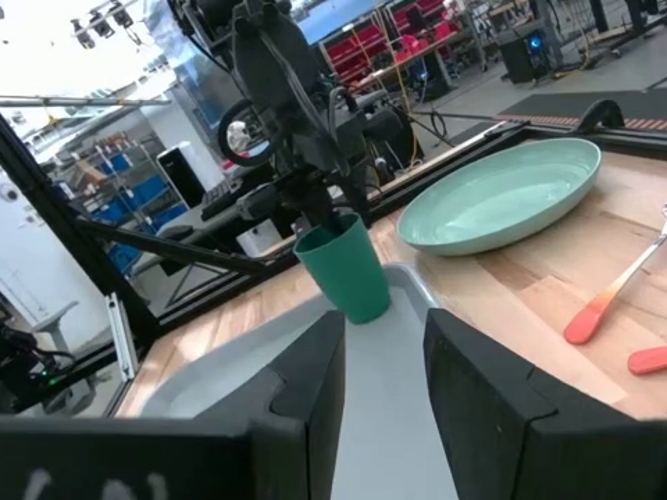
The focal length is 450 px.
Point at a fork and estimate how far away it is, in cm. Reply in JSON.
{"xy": [580, 331], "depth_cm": 32.8}
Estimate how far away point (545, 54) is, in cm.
514.9
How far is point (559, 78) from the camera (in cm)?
512.3
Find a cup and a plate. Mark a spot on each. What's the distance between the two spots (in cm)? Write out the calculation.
Cup: at (339, 259), depth: about 45.7 cm
Plate: at (506, 196), depth: about 62.1 cm
Difference across the image: about 24.4 cm
Depth difference = 62.1 - 45.7 = 16.4 cm
Total distance = sqrt(difference across the image^2 + depth difference^2) = sqrt(24.4^2 + 16.4^2) = 29.4 cm
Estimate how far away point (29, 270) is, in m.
4.02
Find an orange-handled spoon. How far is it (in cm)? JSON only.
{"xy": [651, 360], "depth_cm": 27.8}
